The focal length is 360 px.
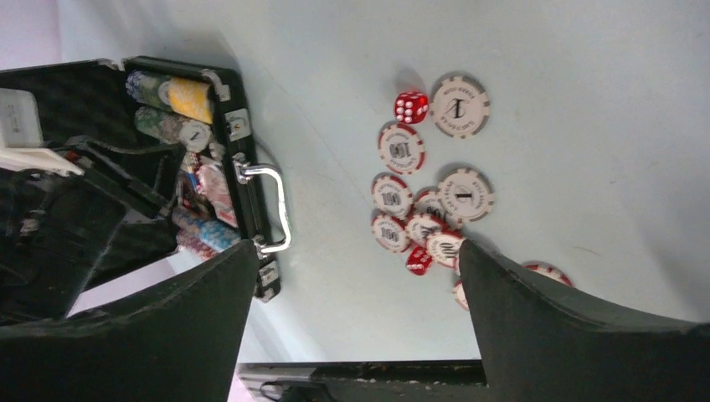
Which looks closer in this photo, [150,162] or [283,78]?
[283,78]

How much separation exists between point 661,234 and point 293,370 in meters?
0.577

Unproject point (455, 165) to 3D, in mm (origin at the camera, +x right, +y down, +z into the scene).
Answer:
(67, -25, 251)

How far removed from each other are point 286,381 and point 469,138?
581 mm

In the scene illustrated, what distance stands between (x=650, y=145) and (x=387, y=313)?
0.896 feet

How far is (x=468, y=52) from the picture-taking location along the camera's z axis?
0.694 feet

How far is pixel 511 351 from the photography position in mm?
96

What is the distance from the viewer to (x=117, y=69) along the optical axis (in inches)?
17.49

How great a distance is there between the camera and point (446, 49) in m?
0.219

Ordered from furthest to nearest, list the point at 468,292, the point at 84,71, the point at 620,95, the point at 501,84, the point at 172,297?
the point at 84,71, the point at 501,84, the point at 620,95, the point at 468,292, the point at 172,297

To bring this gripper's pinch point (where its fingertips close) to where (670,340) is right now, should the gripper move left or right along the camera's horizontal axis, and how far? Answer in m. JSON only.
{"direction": "right", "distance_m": 0.041}

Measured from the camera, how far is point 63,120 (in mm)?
432

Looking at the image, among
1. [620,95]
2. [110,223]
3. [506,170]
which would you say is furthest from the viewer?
[110,223]

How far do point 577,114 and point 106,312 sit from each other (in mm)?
217

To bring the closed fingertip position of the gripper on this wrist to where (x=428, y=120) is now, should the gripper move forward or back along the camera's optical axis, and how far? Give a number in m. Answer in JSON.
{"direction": "forward", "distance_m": 0.098}

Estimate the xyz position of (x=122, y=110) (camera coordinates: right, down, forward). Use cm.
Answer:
(-30.9, -12.0, 46.8)

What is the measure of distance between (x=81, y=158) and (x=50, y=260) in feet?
0.269

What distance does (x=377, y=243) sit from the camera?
339 mm

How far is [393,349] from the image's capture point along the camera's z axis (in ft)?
1.312

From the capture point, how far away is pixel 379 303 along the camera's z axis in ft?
1.240

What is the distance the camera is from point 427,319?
0.342 m

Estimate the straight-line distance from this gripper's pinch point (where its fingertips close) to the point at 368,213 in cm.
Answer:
17.9

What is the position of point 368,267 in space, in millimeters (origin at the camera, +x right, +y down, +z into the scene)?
(11, 66, 362)

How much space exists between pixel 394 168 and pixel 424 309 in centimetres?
14.2

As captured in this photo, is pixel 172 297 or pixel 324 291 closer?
pixel 172 297

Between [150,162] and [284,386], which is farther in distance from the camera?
[284,386]

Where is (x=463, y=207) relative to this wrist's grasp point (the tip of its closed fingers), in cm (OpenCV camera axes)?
(7.5, -1.4, 10.6)
